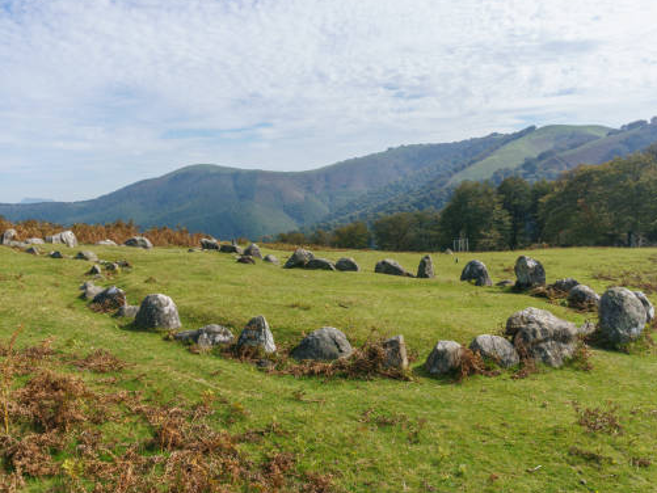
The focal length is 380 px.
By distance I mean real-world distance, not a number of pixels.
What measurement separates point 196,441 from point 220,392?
76.0 inches

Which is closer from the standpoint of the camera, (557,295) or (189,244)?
(557,295)

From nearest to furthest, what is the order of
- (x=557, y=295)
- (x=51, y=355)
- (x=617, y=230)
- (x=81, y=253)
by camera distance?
(x=51, y=355)
(x=557, y=295)
(x=81, y=253)
(x=617, y=230)

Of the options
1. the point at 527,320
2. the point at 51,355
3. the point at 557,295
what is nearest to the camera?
the point at 51,355

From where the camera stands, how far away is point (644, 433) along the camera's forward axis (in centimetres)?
816

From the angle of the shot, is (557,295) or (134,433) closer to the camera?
(134,433)

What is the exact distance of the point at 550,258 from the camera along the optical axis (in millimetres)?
33711

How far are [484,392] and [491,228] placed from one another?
68.3 meters

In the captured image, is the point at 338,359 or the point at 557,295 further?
the point at 557,295

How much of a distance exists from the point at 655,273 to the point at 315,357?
27.8 m

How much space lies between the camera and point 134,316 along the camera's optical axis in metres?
14.7

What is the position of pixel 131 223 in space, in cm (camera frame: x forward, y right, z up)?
(4416, -2302, 266)

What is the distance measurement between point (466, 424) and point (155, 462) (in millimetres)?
6153

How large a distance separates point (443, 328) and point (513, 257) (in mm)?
24114

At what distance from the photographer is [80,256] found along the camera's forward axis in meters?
25.4

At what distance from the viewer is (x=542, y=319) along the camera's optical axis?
41.2 feet

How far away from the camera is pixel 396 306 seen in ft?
53.9

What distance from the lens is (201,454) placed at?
6.67 meters

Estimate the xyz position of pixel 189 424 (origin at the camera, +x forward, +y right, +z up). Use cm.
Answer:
(747, -271, -346)

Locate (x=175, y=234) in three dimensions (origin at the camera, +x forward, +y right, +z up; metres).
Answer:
(43.35, -17.56, 1.41)

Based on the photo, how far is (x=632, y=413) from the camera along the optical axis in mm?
8960

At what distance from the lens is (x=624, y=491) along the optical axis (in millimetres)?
6556

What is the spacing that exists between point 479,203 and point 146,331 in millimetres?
72956
